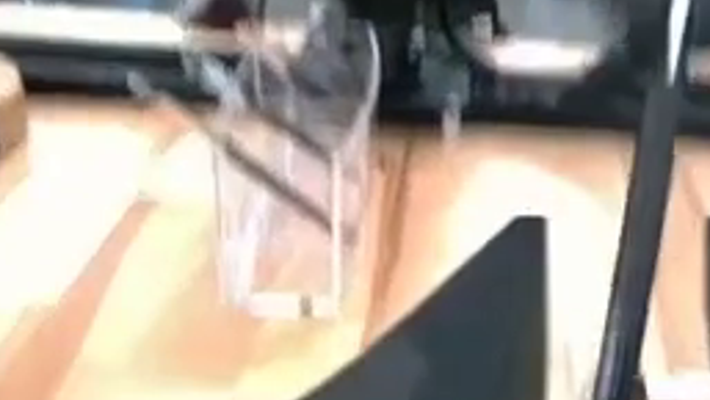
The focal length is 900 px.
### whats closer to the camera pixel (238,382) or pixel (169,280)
Pixel (238,382)

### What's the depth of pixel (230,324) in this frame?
427 millimetres

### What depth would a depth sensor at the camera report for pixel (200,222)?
503 millimetres

